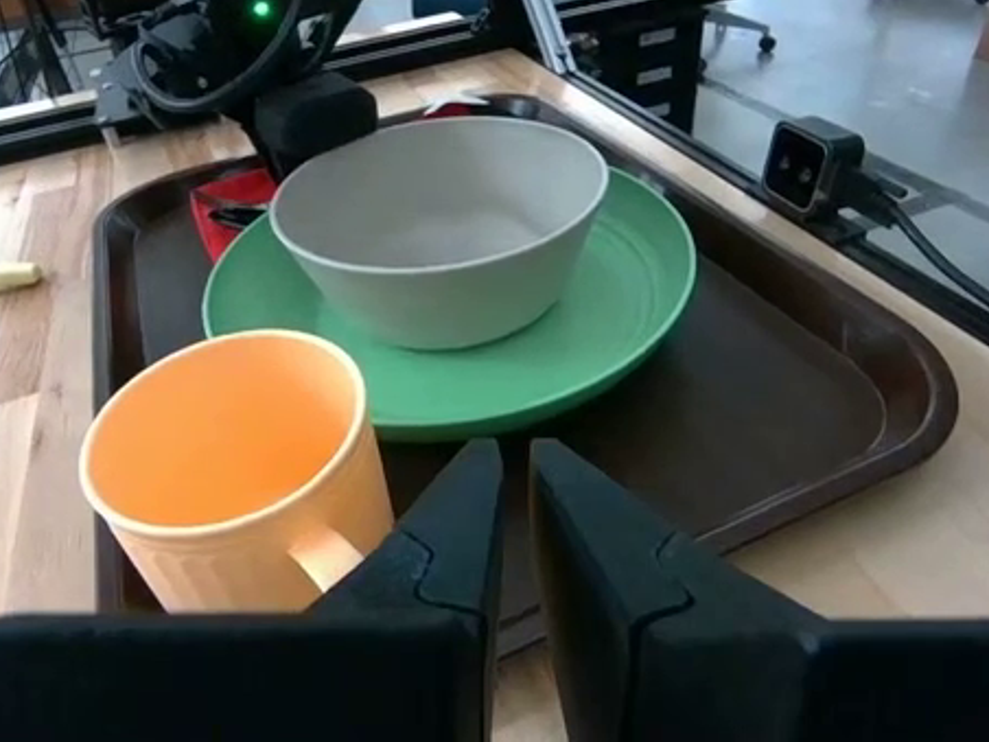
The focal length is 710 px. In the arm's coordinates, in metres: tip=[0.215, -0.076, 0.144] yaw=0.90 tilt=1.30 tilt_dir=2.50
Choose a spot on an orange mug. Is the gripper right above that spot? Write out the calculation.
Orange mug: pixel (226, 447)
Going straight down, the gripper lands: below the picture
Gap right in the picture ≈ -0.106 m
Gap up in the picture ≈ 0.113 m
Picture right, in the arm's axes = (cos(yaw), sin(yaw)) = (cos(0.90), sin(0.90)) = (0.622, 0.783)
Picture up, in the arm's axes = (-sin(yaw), cos(yaw)) = (-0.783, 0.622)
Move = gap right · picture right + gap up · picture up = -0.106 · (0.622, 0.783) + 0.113 · (-0.783, 0.622) = (-0.154, -0.013) m
Target = tip + move = (0.215, -0.076) + (-0.154, -0.013) = (0.061, -0.089) m
Length of the move = √((-0.154)² + (-0.013)²) = 0.155 m
Lined up (within 0.02 m)? 0.155 ≥ 0.02, so no
